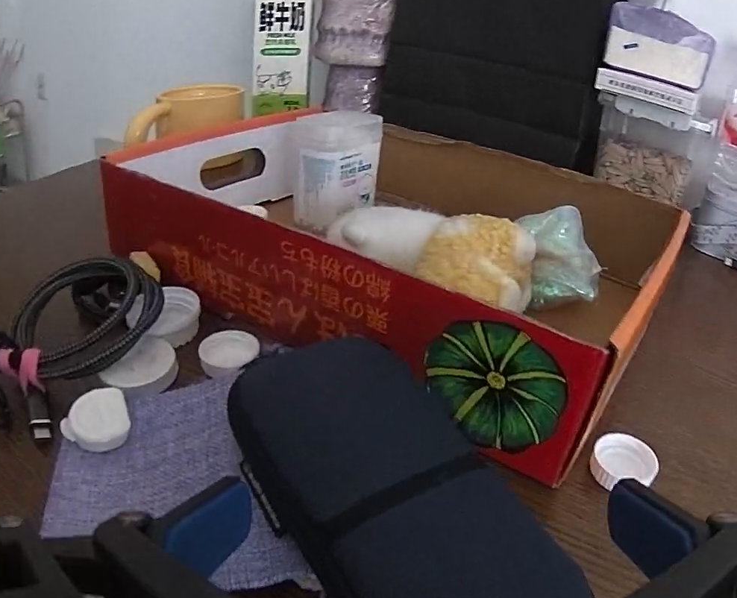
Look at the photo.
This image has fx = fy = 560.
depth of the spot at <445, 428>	18 centimetres.
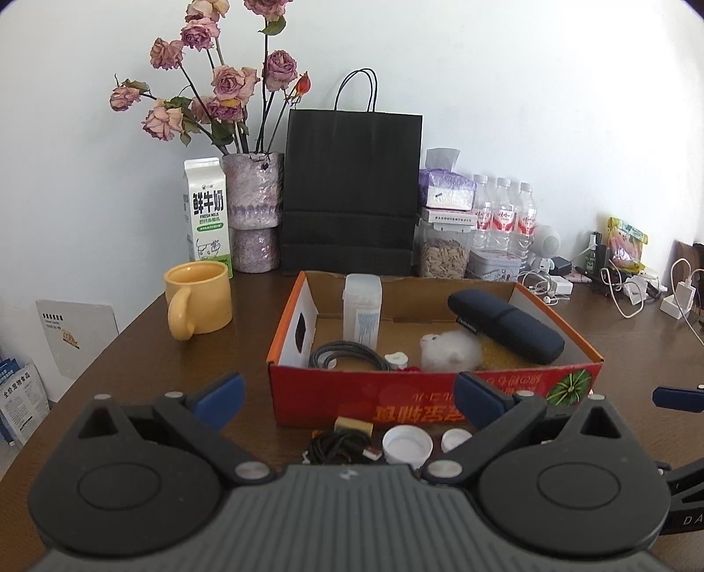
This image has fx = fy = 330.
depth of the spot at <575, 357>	30 centimetres.
